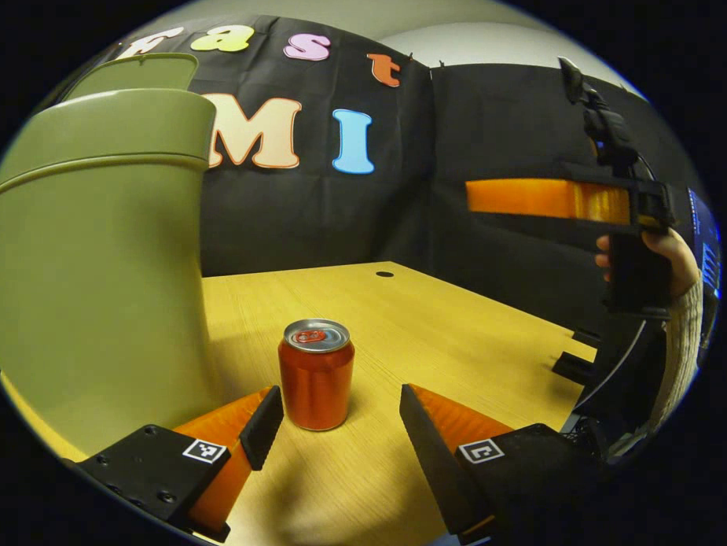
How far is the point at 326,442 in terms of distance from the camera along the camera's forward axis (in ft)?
0.60

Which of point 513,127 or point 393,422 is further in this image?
point 513,127

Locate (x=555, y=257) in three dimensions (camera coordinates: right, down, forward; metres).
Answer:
(0.700, -0.067, 0.704)

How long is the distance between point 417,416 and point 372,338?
0.29 m

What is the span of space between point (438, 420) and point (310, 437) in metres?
0.16

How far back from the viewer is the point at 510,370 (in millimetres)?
306

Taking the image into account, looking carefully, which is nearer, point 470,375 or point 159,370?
point 159,370

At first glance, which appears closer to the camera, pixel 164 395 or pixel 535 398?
pixel 164 395

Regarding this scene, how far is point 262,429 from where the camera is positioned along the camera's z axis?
91mm

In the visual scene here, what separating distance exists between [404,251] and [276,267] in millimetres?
497

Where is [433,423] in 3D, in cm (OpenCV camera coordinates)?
(3.3, 7.7, 9.0)

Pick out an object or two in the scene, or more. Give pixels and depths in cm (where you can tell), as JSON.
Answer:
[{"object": "garbage bin", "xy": [93, 260]}, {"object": "desk", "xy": [439, 338], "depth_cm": 40.5}, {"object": "pop can", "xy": [316, 374], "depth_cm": 15.5}]

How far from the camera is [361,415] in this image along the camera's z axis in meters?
0.22

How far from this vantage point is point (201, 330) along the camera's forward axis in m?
0.11

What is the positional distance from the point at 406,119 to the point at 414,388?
1037mm

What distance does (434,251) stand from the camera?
97.9 cm

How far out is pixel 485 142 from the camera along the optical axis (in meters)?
0.76

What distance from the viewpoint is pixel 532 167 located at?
0.66 m
